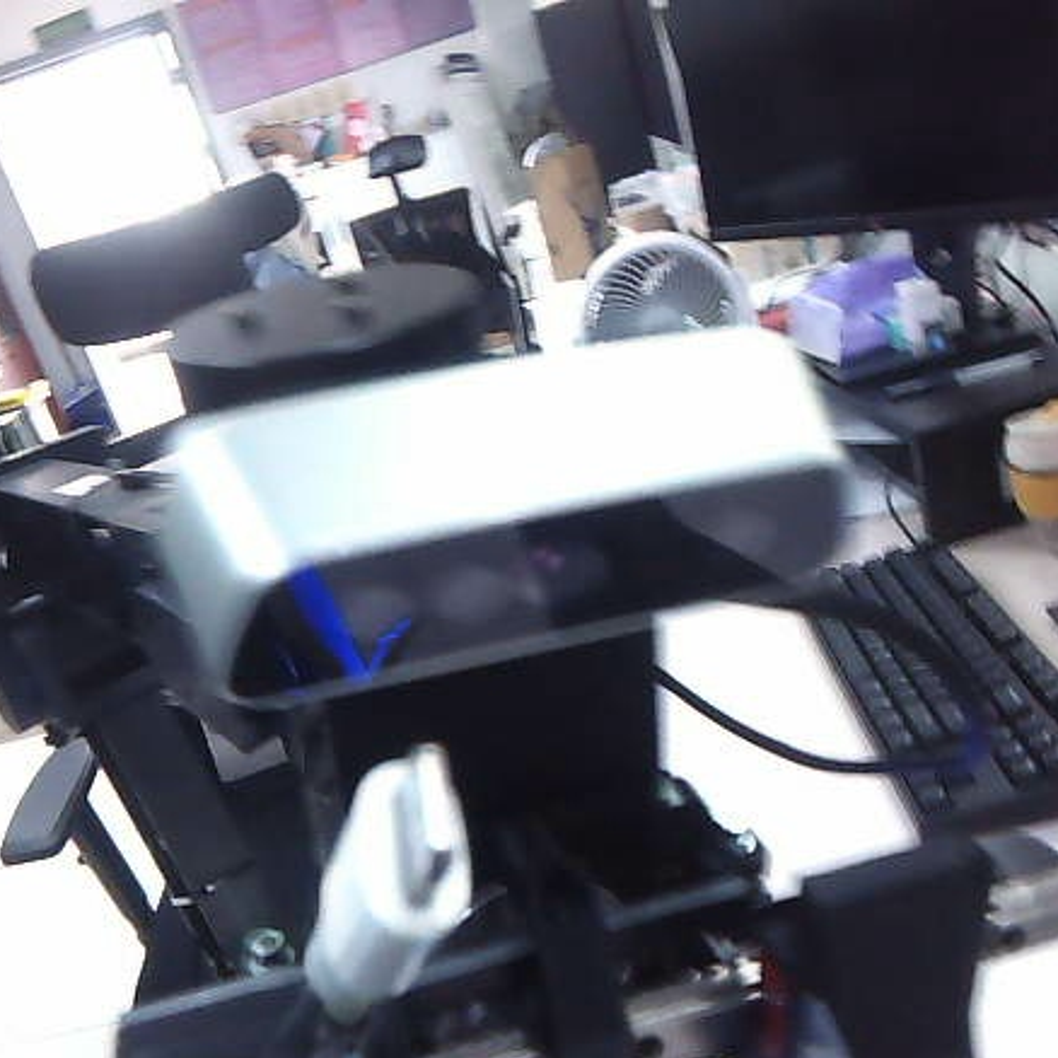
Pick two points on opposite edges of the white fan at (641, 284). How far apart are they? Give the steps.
Real size ≈ 17.8 cm
Endpoints: (587, 292), (734, 273)
Size in pixels = √((734 - 587)² + (292 - 273)²) = 148 px
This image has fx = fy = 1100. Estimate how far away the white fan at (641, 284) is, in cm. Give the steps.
Distance = focal length × real size / size in pixels = 1100 × 17.8 / 148 = 132.3 cm
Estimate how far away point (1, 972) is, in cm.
272.2
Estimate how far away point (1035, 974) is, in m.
0.609
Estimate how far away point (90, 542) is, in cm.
32.8
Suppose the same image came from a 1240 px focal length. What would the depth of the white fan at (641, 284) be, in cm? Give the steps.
Distance = focal length × real size / size in pixels = 1240 × 17.8 / 148 = 149.1 cm
